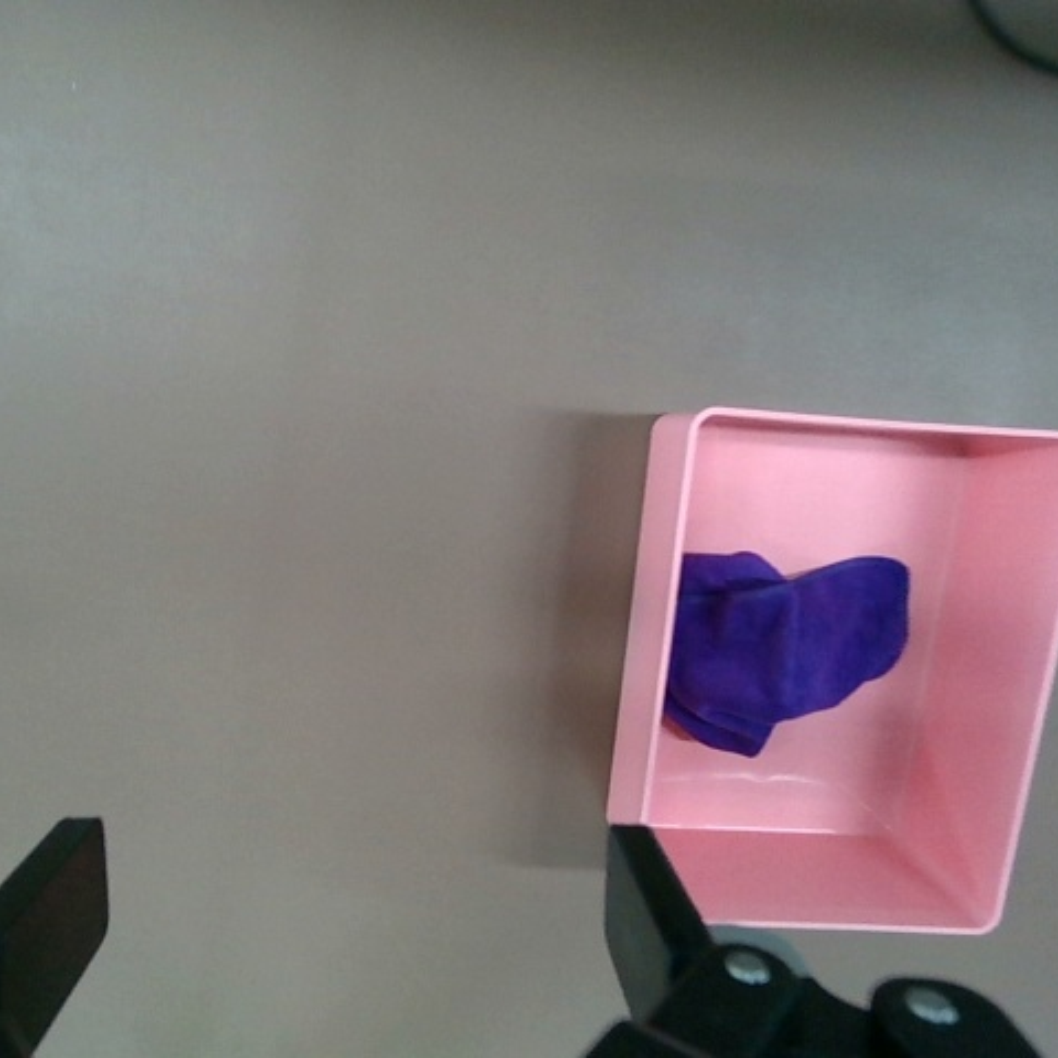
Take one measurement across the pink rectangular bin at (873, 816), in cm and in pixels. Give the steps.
True size ≈ 24.9 cm
Edges: (629, 645), (1047, 695)
Size in the image = √((1047 - 629)² + (695 - 645)²) = 421 px
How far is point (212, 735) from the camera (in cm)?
60.0
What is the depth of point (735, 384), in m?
0.57
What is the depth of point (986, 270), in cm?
56.0
